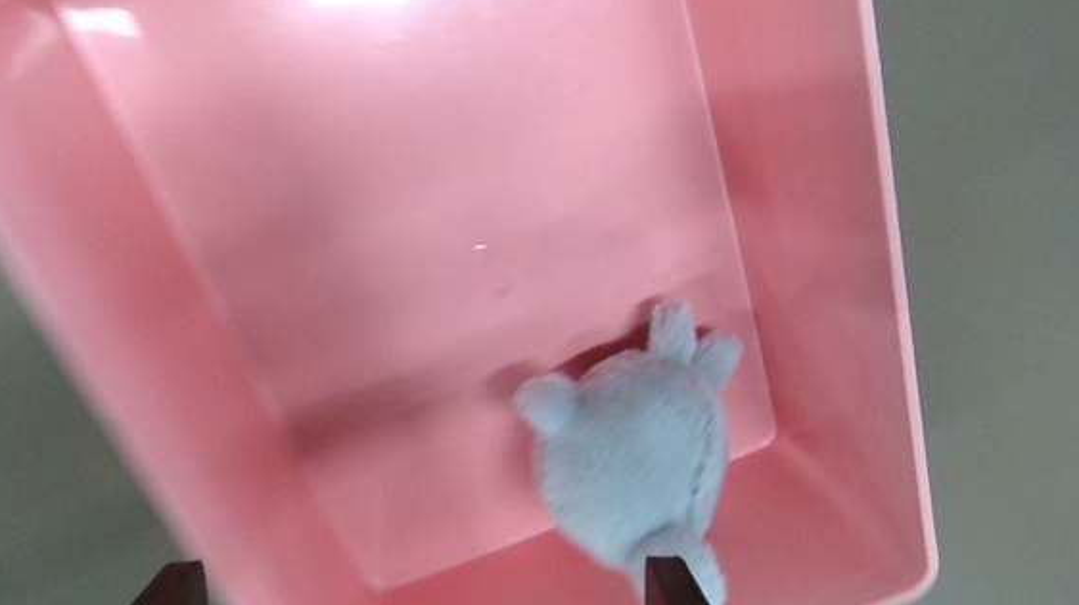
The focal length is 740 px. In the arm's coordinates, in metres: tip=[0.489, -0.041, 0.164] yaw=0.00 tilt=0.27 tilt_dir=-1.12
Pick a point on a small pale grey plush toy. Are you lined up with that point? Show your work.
Small pale grey plush toy: pixel (631, 437)
Spot straight below the gripper: (400, 309)
Offset right in the image ≈ 0.084 m
Offset up in the image ≈ -0.036 m
Image right, in the arm's axes = (cos(yaw), sin(yaw)) = (cos(0.00), sin(0.00)) = (1.000, 0.000)
Image up, in the arm's axes = (-sin(yaw), cos(yaw)) = (0.000, 1.000)
Move = offset right × image right + offset up × image up = 0.084 × (1.000, 0.000) + (-0.036) × (0.000, 1.000) = (0.084, -0.036) m
New position = tip + move = (0.489, -0.041) + (0.084, -0.036) = (0.573, -0.077) m
Distance to move = √(0.084² + (-0.036)²) = 0.091 m
Lined up (within 0.02 m)? 0.091 ≥ 0.02, so no
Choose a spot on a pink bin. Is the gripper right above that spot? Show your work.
Pink bin: pixel (328, 134)
Spot straight below the gripper: (400, 309)
Offset right in the image ≈ -0.025 m
Offset up in the image ≈ 0.074 m
Image right, in the arm's axes = (cos(yaw), sin(yaw)) = (cos(0.00), sin(0.00)) = (1.000, 0.000)
Image up, in the arm's axes = (-sin(yaw), cos(yaw)) = (0.000, 1.000)
Move = offset right × image right + offset up × image up = -0.025 × (1.000, 0.000) + 0.074 × (0.000, 1.000) = (-0.025, 0.074) m
New position = tip + move = (0.489, -0.041) + (-0.025, 0.074) = (0.464, 0.033) m
Distance to move = √((-0.025)² + 0.074²) = 0.078 m
Lined up (within 0.02 m)? 0.078 ≥ 0.02, so no
